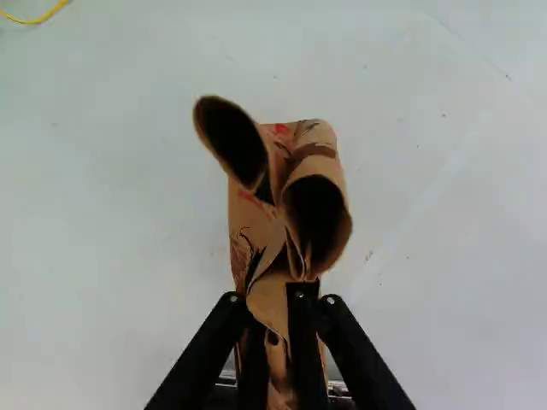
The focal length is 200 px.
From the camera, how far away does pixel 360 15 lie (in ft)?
2.151

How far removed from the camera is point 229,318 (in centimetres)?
11.4

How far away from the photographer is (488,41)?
0.659 metres

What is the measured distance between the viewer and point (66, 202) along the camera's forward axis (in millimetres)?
644

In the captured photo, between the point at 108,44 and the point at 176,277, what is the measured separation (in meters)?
0.790

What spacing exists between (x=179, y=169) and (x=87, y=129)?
325 mm

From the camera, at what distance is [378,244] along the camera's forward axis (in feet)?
2.175

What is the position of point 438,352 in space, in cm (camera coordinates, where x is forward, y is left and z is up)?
(66.6, -52.4, -46.3)

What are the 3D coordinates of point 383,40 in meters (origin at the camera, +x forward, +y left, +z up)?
(0.657, -0.335, 0.567)

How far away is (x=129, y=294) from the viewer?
2.134 ft

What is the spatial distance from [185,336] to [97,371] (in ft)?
1.058

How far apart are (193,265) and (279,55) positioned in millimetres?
730

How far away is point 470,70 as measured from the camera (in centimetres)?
65.9

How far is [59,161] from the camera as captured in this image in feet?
2.110

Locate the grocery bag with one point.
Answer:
(248, 203)
